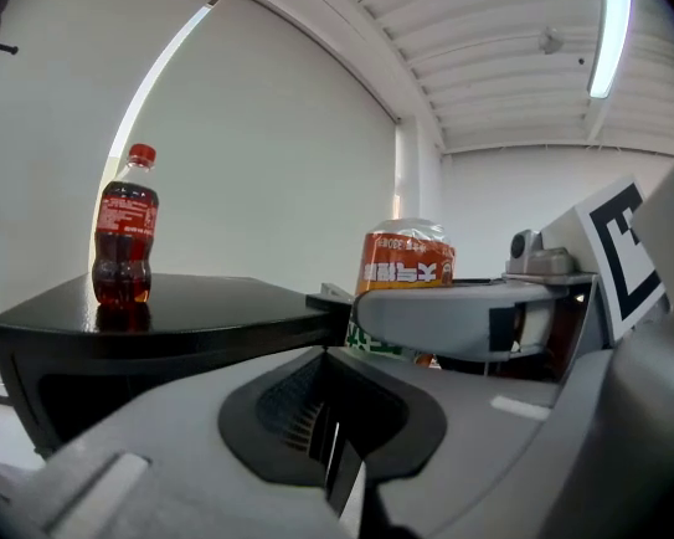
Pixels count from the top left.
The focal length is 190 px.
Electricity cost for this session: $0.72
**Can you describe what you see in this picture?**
In a room with pale walls, a bottle of dark liquid stands on a black table, with an orange-labelled can and grey gripper parts closer to the camera.

**I need to know: is the point at (188, 260) over 40 centimetres from the camera?**
Yes.

**I'd like to know the distance between the point at (260, 102) and the can near (406, 268).**
The distance from the point at (260, 102) to the can near (406, 268) is 96.8 centimetres.

**Check whether the distance from the camera to the can near (406, 268) exceeds 21 centimetres.**
No.

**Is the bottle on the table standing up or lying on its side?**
The bottle is standing upright.

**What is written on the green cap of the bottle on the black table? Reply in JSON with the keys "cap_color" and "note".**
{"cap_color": "red", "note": "The bottle's cap is red, not green, and no writing can be made out on it."}

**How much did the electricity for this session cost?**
The electricity for this session cost $0.72.

